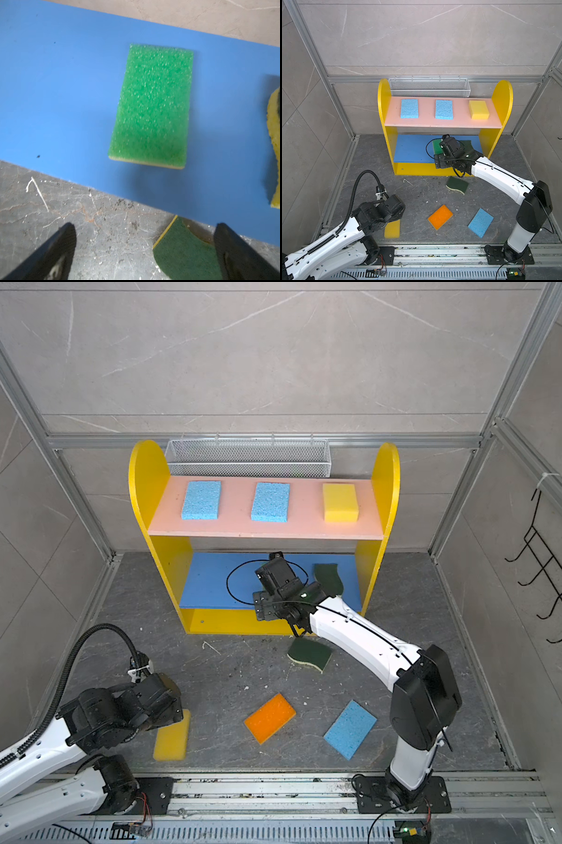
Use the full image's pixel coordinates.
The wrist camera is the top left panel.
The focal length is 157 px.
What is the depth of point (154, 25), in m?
0.199
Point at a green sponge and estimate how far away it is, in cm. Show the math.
Position in the image: (153, 107)
Opposite edges: (145, 165), (162, 46)
Span in the image = √((162 − 145)² + (165 − 46)²) = 120 px
Actual span ≈ 11.7 cm
Depth = focal length × actual span ÷ span in the image = 157 × 11.7 ÷ 120 = 15.3 cm
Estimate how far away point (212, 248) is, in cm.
23.9
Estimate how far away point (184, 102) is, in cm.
14.6
